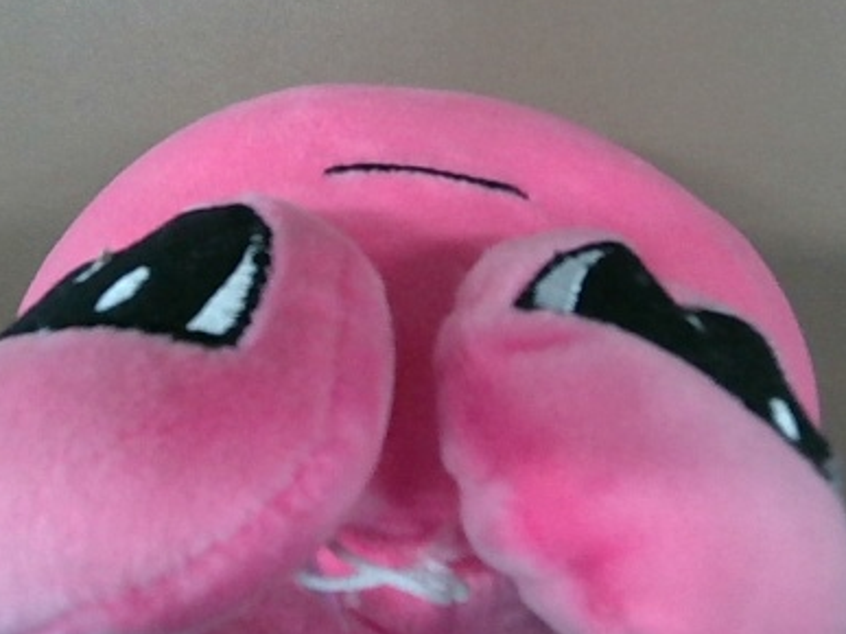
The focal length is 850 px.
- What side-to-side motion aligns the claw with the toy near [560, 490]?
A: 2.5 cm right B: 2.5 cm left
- A
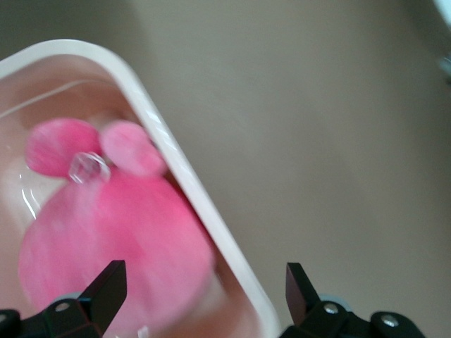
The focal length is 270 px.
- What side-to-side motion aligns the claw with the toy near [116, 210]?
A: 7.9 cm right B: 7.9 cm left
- B
